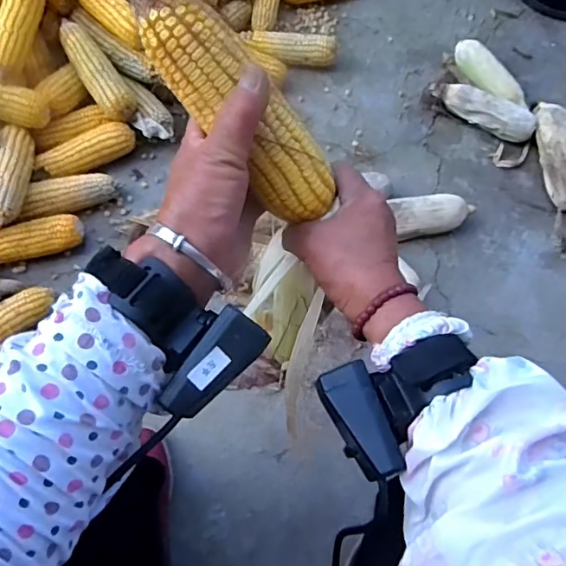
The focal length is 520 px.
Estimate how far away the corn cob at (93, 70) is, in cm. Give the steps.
Opposite edges: (61, 22), (130, 120)
Real size ≈ 18.8 cm
Apparent size = √((130 − 61)² + (120 − 22)²) = 120 px
Depth = focal length × real size ÷ apparent size = 520 × 18.8 ÷ 120 = 81.5 cm
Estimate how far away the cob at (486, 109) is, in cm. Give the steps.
Opposite edges: (437, 88), (533, 134)
Real size ≈ 17.9 cm
Apparent size = √((533 − 437)² + (134 − 88)²) = 106 px
Depth = focal length × real size ÷ apparent size = 520 × 17.9 ÷ 106 = 87.8 cm
